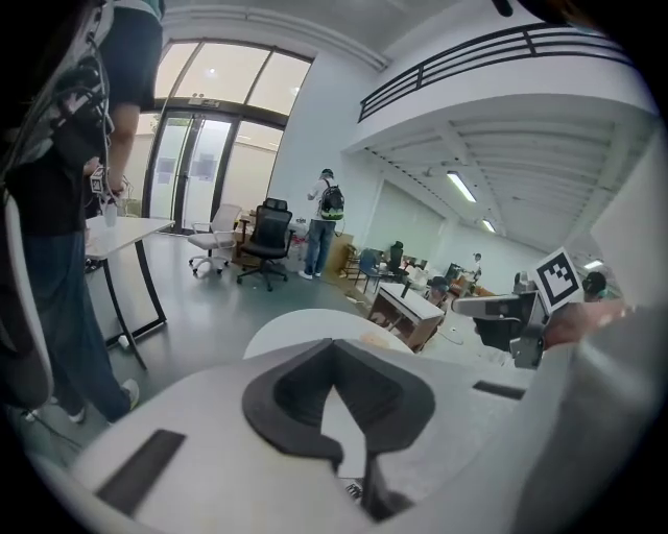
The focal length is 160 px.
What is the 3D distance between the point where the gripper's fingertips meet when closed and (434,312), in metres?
1.550

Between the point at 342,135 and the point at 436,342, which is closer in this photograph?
the point at 436,342

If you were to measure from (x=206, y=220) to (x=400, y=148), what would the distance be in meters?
3.950

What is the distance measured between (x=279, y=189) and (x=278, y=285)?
1810 millimetres

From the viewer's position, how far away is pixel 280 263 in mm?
2601

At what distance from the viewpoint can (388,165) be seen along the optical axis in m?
3.306

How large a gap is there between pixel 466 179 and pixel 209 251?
4.665 metres

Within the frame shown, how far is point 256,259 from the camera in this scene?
2.187 metres

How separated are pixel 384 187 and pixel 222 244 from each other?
363.2 centimetres

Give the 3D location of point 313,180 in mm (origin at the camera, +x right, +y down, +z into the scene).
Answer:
(-358, -1598, 2812)

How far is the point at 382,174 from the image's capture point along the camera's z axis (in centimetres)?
334.5

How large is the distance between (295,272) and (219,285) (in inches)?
45.54

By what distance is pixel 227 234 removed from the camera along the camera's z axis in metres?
1.759

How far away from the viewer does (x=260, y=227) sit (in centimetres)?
197.1

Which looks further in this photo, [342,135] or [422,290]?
[422,290]

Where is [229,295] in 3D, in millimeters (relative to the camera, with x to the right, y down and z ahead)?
(-1059, 331, 1429)

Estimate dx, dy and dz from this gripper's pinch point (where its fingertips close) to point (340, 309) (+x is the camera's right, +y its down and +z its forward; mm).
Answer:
(94, 494, 1719)

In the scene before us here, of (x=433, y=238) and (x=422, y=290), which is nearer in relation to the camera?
(x=422, y=290)

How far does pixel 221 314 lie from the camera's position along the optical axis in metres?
1.174

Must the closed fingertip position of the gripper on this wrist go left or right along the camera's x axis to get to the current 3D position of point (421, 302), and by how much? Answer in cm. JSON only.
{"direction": "right", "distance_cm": 86.1}

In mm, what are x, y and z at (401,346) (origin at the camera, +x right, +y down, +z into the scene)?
(236, 285, 474)

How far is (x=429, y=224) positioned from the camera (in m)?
4.719

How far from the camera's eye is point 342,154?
9.272 feet

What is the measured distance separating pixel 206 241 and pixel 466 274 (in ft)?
21.940

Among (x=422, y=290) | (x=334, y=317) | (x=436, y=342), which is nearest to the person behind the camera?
(x=334, y=317)

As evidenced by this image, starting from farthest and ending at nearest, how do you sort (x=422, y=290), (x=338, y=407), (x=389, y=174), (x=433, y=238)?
1. (x=433, y=238)
2. (x=422, y=290)
3. (x=389, y=174)
4. (x=338, y=407)

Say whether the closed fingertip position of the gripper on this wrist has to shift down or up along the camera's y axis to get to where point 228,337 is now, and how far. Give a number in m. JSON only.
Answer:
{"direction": "down", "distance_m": 0.509}
